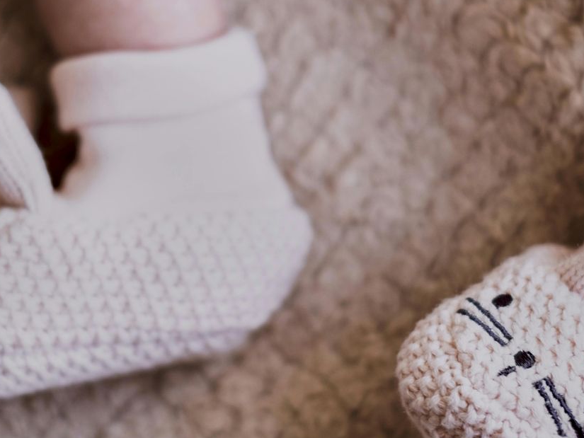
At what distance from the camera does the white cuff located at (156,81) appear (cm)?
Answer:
35.3 cm or so.
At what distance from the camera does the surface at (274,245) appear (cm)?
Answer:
35.9 cm or so.
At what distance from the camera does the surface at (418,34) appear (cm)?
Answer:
38.5 cm or so.
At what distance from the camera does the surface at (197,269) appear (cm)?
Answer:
34.9 cm or so.
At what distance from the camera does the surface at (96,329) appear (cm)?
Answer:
34.5 cm or so.
